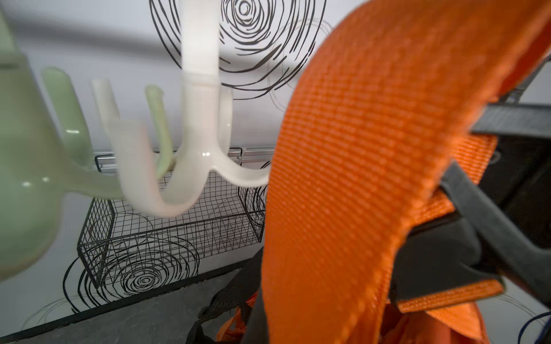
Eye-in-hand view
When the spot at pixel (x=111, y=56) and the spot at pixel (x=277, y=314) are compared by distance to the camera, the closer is the spot at pixel (x=277, y=314).
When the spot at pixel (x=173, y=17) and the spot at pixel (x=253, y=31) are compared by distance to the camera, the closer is the spot at pixel (x=173, y=17).
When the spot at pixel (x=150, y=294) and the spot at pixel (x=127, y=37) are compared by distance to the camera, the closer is the spot at pixel (x=127, y=37).
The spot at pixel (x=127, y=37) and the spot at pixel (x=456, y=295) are 437 millimeters apart.
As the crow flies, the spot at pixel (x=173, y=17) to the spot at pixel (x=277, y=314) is 395 millimeters.
